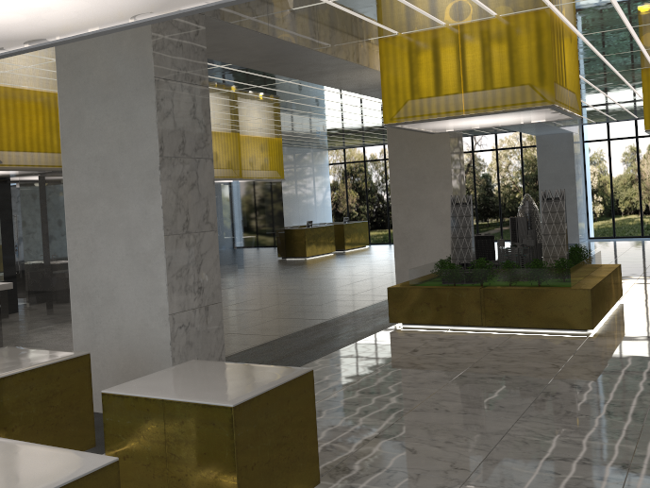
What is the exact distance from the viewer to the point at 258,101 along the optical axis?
82.2ft

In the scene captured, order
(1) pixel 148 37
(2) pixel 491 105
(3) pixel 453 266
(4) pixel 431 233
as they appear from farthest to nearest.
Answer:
1. (4) pixel 431 233
2. (3) pixel 453 266
3. (2) pixel 491 105
4. (1) pixel 148 37

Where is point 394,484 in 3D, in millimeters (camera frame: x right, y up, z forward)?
(592, -2236, 8009)

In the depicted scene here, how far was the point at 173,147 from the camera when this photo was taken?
404 inches

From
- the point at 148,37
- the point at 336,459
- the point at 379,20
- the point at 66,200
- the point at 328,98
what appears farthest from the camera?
the point at 328,98

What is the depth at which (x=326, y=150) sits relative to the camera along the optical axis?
50.9m

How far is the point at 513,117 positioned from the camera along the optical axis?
17.7 meters

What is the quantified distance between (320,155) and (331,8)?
36.1 m

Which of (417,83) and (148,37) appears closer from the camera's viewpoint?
(148,37)

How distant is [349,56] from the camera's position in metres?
16.2

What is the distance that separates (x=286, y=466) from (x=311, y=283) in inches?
816

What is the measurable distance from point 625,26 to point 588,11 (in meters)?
2.36

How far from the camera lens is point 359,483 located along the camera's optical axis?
8004mm

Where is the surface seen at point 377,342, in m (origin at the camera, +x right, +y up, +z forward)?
(0.90, -1.83, 15.93)

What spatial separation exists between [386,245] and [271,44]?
35.5 metres

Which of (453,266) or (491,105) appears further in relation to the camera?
(453,266)

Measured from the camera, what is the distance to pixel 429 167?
901 inches

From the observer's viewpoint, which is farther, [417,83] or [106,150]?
[417,83]

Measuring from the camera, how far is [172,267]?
10.1 metres

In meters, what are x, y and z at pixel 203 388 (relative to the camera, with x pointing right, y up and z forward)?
(-1.02, -1.22, 6.81)

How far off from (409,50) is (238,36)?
199 inches

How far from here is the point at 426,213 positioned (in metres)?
23.0

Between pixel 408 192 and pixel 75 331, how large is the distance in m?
13.9
